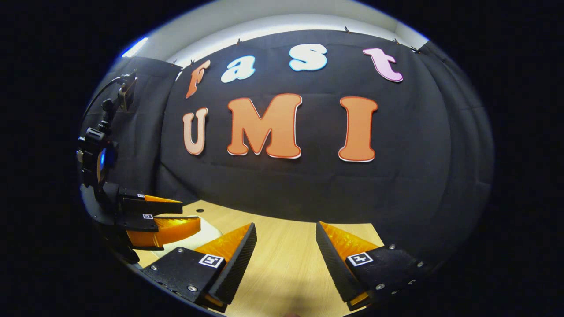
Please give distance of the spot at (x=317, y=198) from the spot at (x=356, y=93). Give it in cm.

Straight line: 54.7 cm.

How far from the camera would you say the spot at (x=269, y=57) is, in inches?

Looks like 21.1 in.

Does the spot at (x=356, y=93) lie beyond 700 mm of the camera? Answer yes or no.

no

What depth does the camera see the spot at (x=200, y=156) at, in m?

0.739 m.

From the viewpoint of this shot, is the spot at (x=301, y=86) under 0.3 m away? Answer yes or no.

no

